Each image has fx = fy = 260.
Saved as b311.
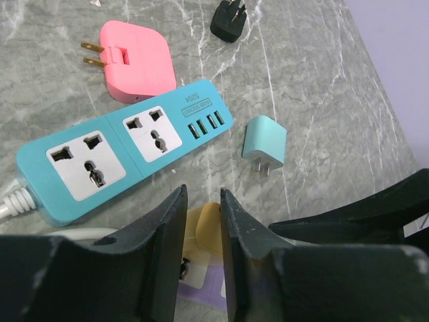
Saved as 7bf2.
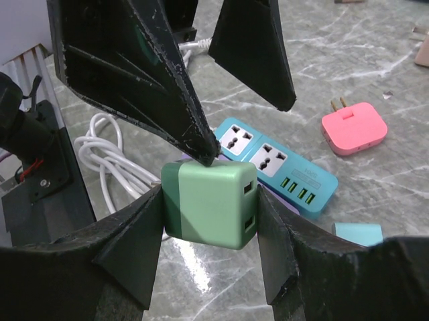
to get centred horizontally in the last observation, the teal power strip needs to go left.
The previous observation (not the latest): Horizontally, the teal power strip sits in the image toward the left.
